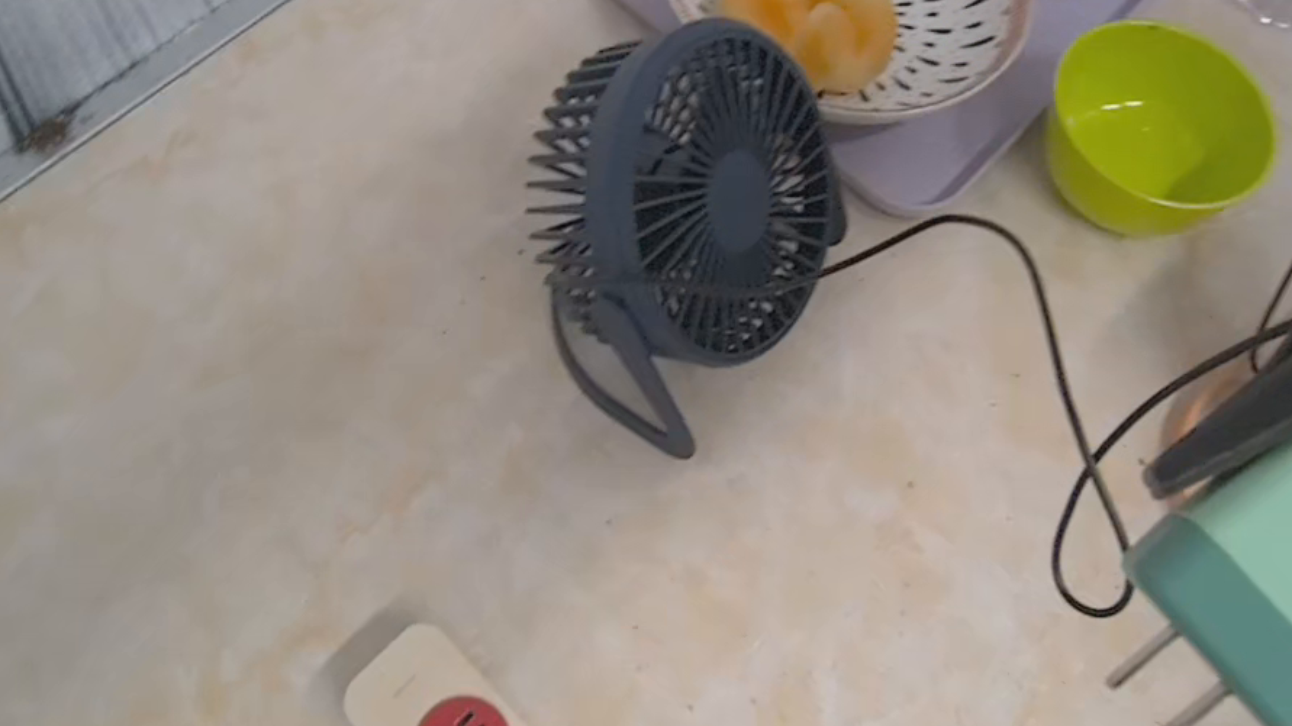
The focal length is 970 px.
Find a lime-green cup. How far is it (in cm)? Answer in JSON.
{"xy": [1157, 129], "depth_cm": 51.4}
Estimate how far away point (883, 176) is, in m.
0.505
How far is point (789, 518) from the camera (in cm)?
43.0
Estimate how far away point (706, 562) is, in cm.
42.0
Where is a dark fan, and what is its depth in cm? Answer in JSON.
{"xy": [683, 160], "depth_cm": 37.9}
